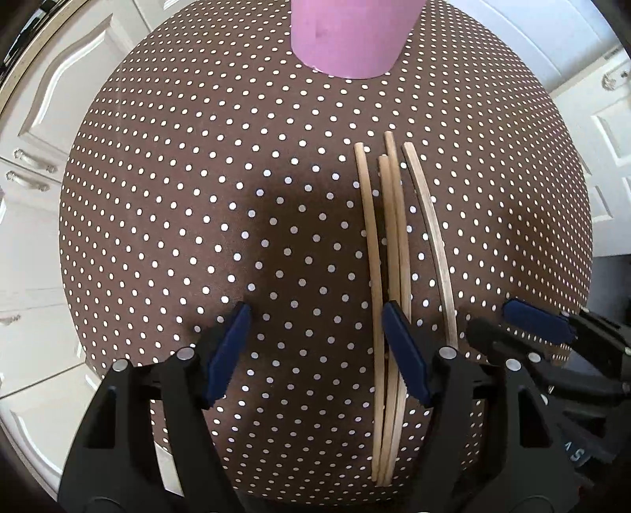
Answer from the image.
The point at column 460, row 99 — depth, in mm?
121 mm

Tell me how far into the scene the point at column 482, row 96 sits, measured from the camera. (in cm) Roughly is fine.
12 cm

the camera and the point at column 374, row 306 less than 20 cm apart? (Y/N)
Y

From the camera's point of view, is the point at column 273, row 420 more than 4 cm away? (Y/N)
Y

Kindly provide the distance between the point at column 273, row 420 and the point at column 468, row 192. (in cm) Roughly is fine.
16 cm

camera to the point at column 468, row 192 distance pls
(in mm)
114 mm

